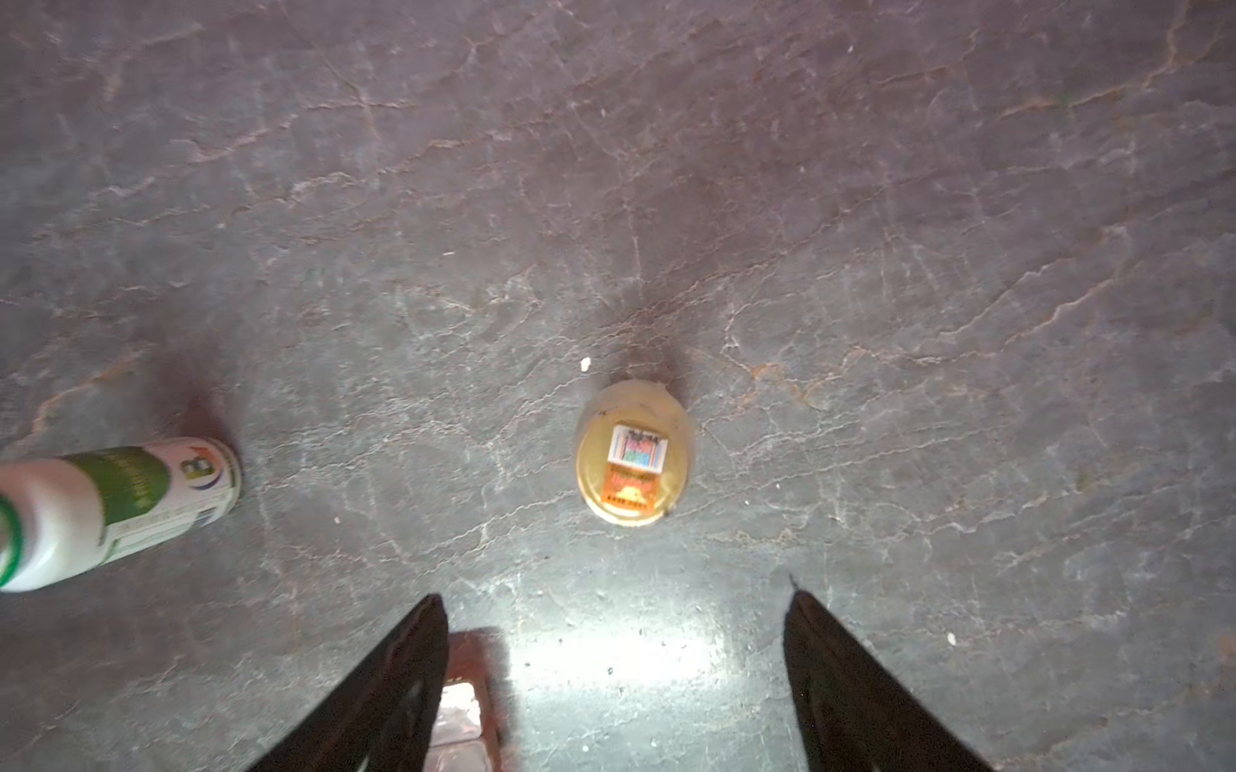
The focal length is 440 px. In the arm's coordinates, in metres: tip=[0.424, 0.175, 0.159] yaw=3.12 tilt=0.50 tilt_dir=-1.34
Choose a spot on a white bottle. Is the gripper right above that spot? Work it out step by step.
White bottle: at (113, 502)
Spot straight below the gripper: (642, 478)
Offset right in the picture ≈ -0.234 m
Offset up in the picture ≈ -0.002 m
Picture right, in the arm's axes = (cos(yaw), sin(yaw)) = (cos(3.12), sin(3.12)) = (-1.000, 0.022)
Picture up, in the arm's axes = (-sin(yaw), cos(yaw)) = (-0.022, -1.000)
Move = offset right × picture right + offset up × picture up = -0.234 × (-1.000, 0.022) + (-0.002) × (-0.022, -1.000) = (0.234, -0.003) m
New position = tip + move = (0.424, 0.175) + (0.234, -0.003) = (0.658, 0.172) m
Length of the move = √(0.234² + (-0.003)²) = 0.234 m
Lined up (within 0.02 m)? 0.234 ≥ 0.02, so no
